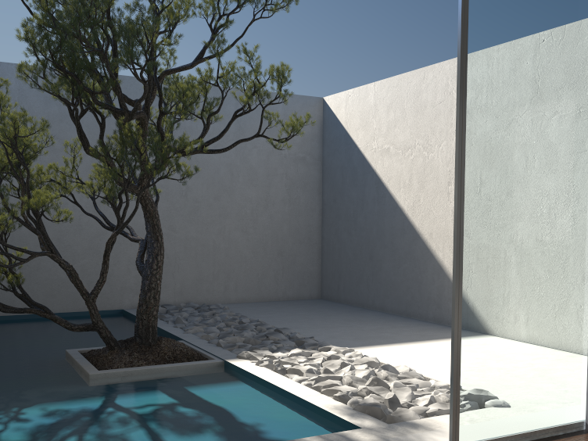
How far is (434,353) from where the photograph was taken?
18.4 feet

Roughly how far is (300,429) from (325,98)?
6.40 meters

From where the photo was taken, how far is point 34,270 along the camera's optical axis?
787 centimetres

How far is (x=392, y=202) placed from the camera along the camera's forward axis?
802 cm

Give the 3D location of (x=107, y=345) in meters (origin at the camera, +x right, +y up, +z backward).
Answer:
(-1.43, -0.96, -5.33)

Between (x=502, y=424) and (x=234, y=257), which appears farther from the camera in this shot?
(x=234, y=257)

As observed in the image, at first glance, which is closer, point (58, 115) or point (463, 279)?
point (463, 279)

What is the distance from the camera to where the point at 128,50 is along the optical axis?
4.14 metres

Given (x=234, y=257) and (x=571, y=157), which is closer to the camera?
(x=571, y=157)

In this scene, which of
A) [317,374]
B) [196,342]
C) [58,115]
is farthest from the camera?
[58,115]

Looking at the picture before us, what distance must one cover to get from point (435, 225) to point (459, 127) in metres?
4.29

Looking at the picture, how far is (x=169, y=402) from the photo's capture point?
168 inches

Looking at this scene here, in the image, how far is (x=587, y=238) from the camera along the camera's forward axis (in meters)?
3.53

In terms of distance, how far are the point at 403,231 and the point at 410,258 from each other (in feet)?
1.10

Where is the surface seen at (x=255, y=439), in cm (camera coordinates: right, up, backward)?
(-20, -114, -355)

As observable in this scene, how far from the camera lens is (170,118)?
5749 millimetres

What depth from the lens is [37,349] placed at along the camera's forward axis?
6.03 metres

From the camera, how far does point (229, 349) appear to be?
5.77 meters

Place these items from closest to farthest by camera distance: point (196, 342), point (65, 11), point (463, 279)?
1. point (463, 279)
2. point (65, 11)
3. point (196, 342)

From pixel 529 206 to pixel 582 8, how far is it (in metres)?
1.06

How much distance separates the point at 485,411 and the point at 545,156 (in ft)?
4.21

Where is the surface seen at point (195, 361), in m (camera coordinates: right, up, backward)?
(-0.75, -1.09, -5.32)

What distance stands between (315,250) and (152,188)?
4.11m
